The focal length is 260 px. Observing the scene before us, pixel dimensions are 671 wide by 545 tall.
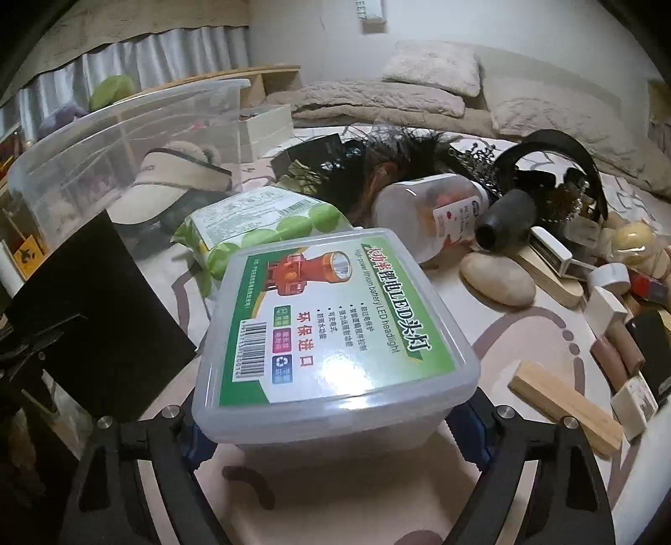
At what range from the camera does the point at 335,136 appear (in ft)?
1.250

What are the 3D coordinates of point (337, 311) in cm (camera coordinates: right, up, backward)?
(0.0, -0.8, -8.7)

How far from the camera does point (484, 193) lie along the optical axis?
0.214m

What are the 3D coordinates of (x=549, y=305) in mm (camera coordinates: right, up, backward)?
(174, -14, -161)

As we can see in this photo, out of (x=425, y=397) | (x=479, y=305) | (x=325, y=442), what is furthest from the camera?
(x=479, y=305)

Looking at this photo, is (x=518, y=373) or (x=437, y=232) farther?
(x=437, y=232)

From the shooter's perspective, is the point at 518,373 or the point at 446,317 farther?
the point at 518,373

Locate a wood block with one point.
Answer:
[562,411]

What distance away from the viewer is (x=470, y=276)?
0.606ft

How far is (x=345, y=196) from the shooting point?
25.0 cm

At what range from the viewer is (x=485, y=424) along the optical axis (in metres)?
0.065

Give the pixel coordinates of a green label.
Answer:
(335, 315)

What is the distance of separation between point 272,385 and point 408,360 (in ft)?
0.129

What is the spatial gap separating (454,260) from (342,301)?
0.161m

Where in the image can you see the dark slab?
(97,302)

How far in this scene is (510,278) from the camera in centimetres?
16.3

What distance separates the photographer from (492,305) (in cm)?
17.0

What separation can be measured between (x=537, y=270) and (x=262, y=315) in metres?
0.221

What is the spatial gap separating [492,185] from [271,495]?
1.128 feet

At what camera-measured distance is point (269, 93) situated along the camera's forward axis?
116.9 centimetres
